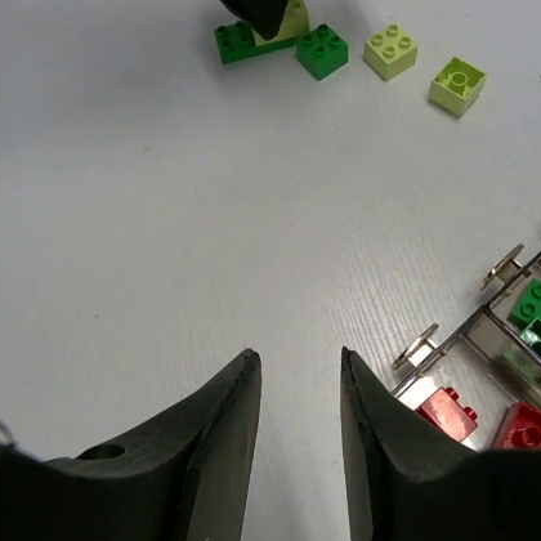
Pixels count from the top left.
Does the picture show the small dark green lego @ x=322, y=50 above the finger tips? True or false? True.
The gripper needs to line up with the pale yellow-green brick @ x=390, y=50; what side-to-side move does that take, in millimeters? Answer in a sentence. I need to move sideways to line up with the pale yellow-green brick @ x=390, y=50, and the move is 60 millimeters right.
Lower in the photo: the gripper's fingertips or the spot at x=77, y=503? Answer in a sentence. The spot at x=77, y=503 is lower in the photo.
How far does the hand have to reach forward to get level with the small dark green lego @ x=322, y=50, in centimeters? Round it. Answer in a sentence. In the gripper's forward direction, the gap from the tips to the small dark green lego @ x=322, y=50 measures 34 centimeters.
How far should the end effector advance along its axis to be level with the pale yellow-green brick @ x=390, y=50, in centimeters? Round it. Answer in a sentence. Projected onto the approach axis, the distance from the fingertips to the pale yellow-green brick @ x=390, y=50 comes to 34 centimeters.
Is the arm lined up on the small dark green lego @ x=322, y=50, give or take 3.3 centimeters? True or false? false
